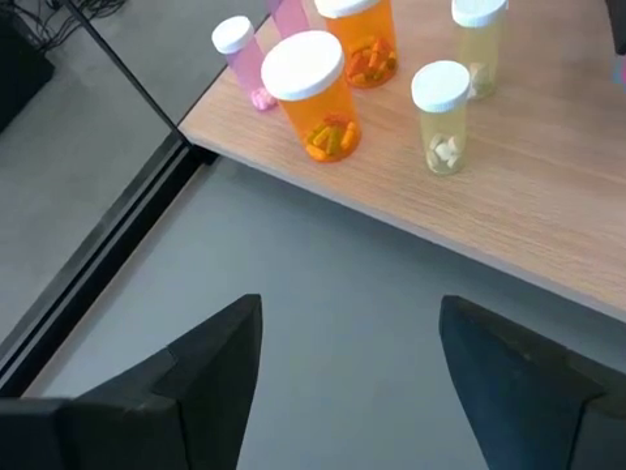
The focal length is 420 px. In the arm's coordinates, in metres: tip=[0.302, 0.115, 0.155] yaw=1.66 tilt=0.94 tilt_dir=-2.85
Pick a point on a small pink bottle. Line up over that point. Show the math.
Small pink bottle: pixel (234, 34)
Where the gripper would land: (405, 415)
Error right in the picture ≈ -0.071 m
Error up in the picture ≈ 0.204 m
Picture right, in the arm's axes = (cos(yaw), sin(yaw)) = (cos(1.66), sin(1.66)) = (-0.089, 0.996)
Picture up, in the arm's axes = (-sin(yaw), cos(yaw)) = (-0.996, -0.089)
Move = error right × picture right + error up × picture up = -0.071 × (-0.089, 0.996) + 0.204 × (-0.996, -0.089) = (-0.197, -0.089) m
New position = tip + move = (0.302, 0.115) + (-0.197, -0.089) = (0.105, 0.026) m
Length of the move = √((-0.197)² + (-0.089)²) = 0.216 m
Already lined up (within 0.02 m)? 0.216 ≥ 0.02, so no
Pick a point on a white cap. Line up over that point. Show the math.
White cap: pixel (303, 65)
Where the gripper would land: (405, 415)
Error right in the picture ≈ -0.026 m
Error up in the picture ≈ 0.152 m
Picture right, in the arm's axes = (cos(yaw), sin(yaw)) = (cos(1.66), sin(1.66)) = (-0.089, 0.996)
Picture up, in the arm's axes = (-sin(yaw), cos(yaw)) = (-0.996, -0.089)
Move = error right × picture right + error up × picture up = -0.026 × (-0.089, 0.996) + 0.152 × (-0.996, -0.089) = (-0.149, -0.039) m
New position = tip + move = (0.302, 0.115) + (-0.149, -0.039) = (0.153, 0.076) m
Length of the move = √((-0.149)² + (-0.039)²) = 0.154 m
Already lined up (within 0.02 m)? 0.154 ≥ 0.02, so no
